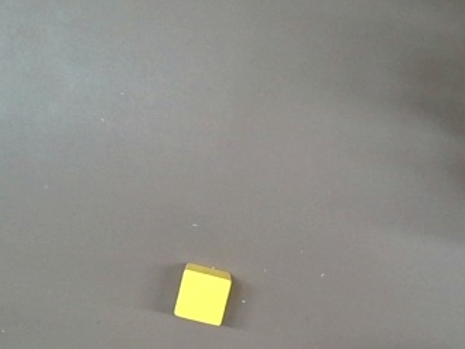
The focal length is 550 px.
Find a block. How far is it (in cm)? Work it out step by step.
Position in the image: (205, 287)
Endpoints: (196, 321), (210, 268)
Span in pixels = √((210 − 196)² + (321 − 268)²) = 55 px
Real span ≈ 5.7 cm
Distance = focal length × real span / span in pixels = 550 × 5.7 / 55 = 57.0 cm
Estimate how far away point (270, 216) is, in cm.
60.2
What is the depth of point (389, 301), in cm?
61.2
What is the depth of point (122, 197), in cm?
59.9
